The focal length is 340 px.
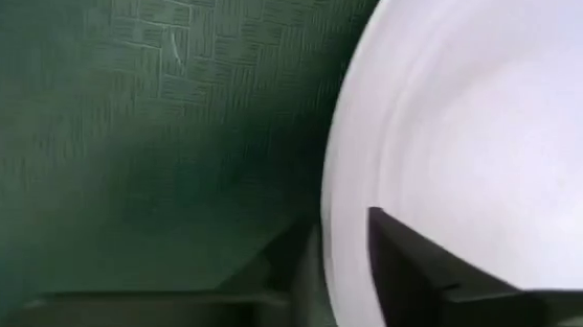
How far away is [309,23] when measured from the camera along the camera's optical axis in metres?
0.13

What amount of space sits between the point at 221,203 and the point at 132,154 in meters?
0.04

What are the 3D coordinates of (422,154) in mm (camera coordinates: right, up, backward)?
(53, 4, -135)

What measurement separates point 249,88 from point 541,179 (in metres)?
0.14

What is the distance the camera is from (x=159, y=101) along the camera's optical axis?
12.5cm

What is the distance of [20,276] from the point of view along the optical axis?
0.419 feet

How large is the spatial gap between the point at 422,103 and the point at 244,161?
7.2cm

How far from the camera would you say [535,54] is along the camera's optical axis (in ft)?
0.45

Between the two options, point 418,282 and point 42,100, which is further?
point 42,100

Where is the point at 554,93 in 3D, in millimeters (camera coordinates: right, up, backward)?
(119, 32, -146)

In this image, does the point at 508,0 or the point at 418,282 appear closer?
the point at 418,282

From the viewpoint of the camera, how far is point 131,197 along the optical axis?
128 millimetres

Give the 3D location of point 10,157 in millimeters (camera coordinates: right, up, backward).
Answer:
(-96, 2, -120)

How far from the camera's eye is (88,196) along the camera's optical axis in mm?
126

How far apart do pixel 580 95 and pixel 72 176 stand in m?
0.22

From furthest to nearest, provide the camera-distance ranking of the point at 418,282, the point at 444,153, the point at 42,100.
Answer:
the point at 444,153
the point at 42,100
the point at 418,282

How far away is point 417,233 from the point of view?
0.08 metres

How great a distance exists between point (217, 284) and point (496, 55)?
148mm

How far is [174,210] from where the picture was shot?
131 mm

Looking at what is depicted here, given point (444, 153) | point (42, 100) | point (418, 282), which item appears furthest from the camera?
point (444, 153)

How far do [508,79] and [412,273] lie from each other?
0.381 ft

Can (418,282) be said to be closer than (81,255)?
Yes

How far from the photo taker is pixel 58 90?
4.65 inches
